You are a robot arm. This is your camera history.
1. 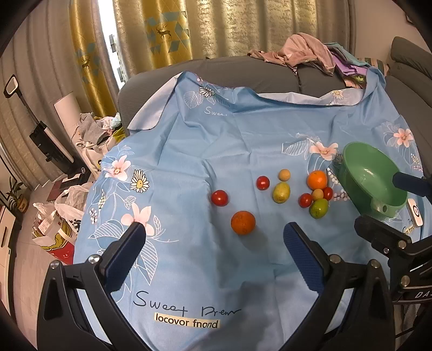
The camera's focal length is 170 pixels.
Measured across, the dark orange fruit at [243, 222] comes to 4.1 cm.
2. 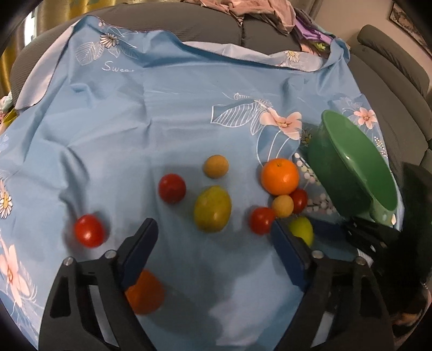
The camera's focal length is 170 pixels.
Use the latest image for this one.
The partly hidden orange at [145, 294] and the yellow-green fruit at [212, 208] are 9.0 cm apart.
